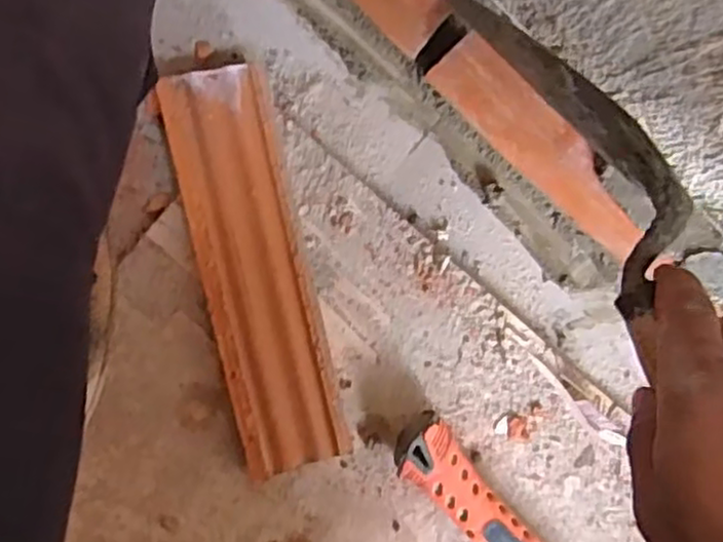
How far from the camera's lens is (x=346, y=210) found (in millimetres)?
442

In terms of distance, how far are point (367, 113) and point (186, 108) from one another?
0.109m

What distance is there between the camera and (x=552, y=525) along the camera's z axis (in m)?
0.466

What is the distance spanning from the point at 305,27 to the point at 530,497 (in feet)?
1.060

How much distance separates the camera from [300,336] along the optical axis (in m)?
0.422

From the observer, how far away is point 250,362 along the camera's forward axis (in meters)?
0.417

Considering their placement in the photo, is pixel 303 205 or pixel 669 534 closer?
pixel 669 534

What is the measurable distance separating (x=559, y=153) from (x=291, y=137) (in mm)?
154

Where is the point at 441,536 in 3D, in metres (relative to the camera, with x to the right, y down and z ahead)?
(0.049, 0.165, 0.457)

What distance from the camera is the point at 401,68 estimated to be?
45.6 centimetres

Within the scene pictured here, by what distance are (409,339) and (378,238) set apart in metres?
0.064

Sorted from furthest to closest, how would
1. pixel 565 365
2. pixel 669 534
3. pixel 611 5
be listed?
pixel 565 365 > pixel 611 5 > pixel 669 534

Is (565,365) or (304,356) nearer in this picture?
(304,356)

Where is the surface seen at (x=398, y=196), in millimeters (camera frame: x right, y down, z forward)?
(23, -46, 457)

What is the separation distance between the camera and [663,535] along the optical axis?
25.2 centimetres

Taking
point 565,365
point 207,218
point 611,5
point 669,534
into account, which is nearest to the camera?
point 669,534

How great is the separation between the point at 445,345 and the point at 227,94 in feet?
0.639

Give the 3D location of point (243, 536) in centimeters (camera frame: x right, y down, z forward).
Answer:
(-6.9, 15.7, 44.0)

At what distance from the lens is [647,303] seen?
0.304 meters

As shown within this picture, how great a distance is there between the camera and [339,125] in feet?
1.480

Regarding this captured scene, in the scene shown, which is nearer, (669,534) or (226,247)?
(669,534)

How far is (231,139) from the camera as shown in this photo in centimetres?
41.4

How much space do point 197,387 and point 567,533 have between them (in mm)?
250
